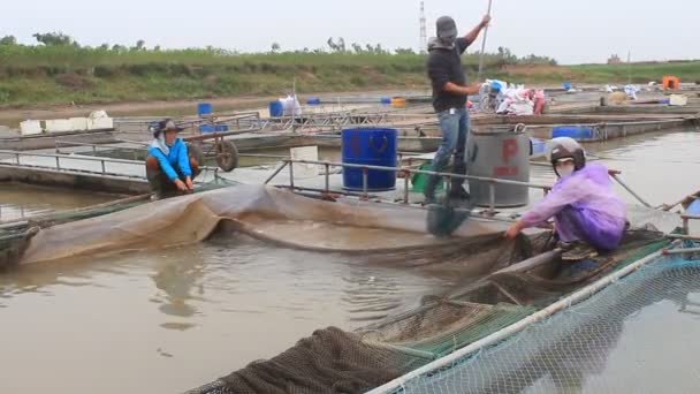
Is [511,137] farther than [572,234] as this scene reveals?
Yes

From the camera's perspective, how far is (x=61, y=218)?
26.5 ft

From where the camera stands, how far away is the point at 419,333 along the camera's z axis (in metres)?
4.52

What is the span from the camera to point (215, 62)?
150ft

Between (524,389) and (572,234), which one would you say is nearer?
(524,389)

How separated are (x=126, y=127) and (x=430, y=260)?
51.8 feet

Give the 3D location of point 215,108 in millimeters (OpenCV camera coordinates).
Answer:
(-6182, -4059, 35812)

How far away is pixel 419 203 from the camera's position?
8.04m

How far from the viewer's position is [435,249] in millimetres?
6625

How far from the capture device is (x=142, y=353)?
212 inches

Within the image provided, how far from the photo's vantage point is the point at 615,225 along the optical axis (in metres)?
5.82

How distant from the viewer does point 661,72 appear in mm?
59875

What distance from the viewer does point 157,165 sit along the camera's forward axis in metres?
9.17

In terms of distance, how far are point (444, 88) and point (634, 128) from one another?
13549 mm

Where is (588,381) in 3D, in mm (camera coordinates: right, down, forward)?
(1304, 1009, 4242)

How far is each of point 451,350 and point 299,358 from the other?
0.79 m

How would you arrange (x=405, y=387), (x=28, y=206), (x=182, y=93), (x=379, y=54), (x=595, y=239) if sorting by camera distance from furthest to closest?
(x=379, y=54) > (x=182, y=93) > (x=28, y=206) > (x=595, y=239) > (x=405, y=387)

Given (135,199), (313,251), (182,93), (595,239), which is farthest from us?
(182,93)

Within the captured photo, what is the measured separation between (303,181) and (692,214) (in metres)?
5.07

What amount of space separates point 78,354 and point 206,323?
971 millimetres

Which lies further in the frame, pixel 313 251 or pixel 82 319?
pixel 313 251

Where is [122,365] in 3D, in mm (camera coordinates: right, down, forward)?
(-1514, 1123, 5172)

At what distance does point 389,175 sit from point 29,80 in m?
33.0
